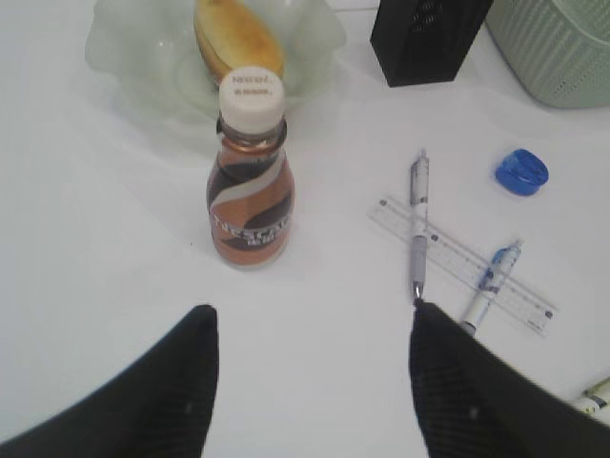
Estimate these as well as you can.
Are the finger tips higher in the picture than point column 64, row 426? Yes
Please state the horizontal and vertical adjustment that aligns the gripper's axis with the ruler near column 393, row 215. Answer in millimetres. Right: 68 mm, then down: 67 mm
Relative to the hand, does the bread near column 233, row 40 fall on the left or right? Left
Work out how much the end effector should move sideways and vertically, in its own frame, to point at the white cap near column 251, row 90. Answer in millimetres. Left: 30 mm, then up: 47 mm
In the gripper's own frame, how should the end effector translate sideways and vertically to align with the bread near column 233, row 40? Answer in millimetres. Left: 64 mm, then up: 66 mm
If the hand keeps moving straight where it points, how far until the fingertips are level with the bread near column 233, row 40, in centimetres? 31.8 cm
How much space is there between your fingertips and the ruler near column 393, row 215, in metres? 0.276 m
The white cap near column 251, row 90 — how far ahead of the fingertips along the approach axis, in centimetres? 13.4 cm
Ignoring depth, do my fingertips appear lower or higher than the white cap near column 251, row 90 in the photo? Lower
